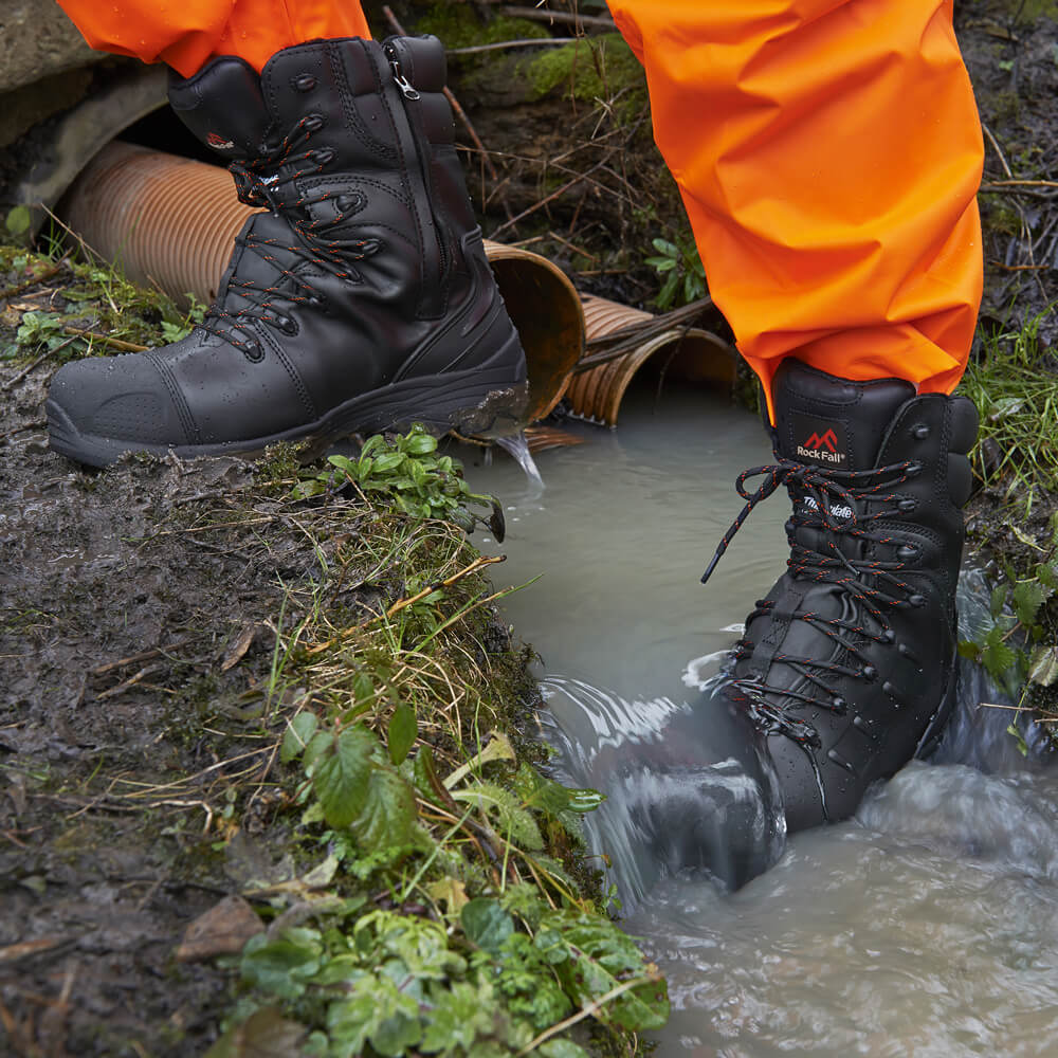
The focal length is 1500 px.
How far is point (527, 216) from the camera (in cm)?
145.4
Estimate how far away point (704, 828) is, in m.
0.782
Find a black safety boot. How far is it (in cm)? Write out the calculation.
Pixel: (318, 274)
Opposite edges: (208, 452), (441, 46)
Size in the image = sqrt((441 - 208)**2 + (452 - 46)**2) = 468 px
Real size ~ 28.8 cm
Depth = focal length * real size / size in the image = 1500 * 28.8 / 468 = 92.3 cm
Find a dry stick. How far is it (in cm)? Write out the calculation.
Pixel: (411, 601)
Opposite edges: (307, 654), (504, 554)
Size in the image = sqrt((504 - 307)**2 + (654 - 554)**2) = 221 px
Real size ~ 11.6 cm
Depth = focal length * real size / size in the image = 1500 * 11.6 / 221 = 78.7 cm
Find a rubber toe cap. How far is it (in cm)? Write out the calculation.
Pixel: (114, 404)
Opposite edges: (49, 389), (181, 420)
Size in the image = sqrt((181 - 49)**2 + (420 - 389)**2) = 136 px
Real size ~ 8.2 cm
Depth = focal length * real size / size in the image = 1500 * 8.2 / 136 = 90.4 cm
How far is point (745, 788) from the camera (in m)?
0.789
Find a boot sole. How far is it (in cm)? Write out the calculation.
Pixel: (350, 417)
Opposite edges: (54, 451), (528, 391)
Size in the image = sqrt((528 - 54)**2 + (451 - 391)**2) = 478 px
Real size ~ 30.9 cm
Depth = focal length * real size / size in the image = 1500 * 30.9 / 478 = 97.0 cm
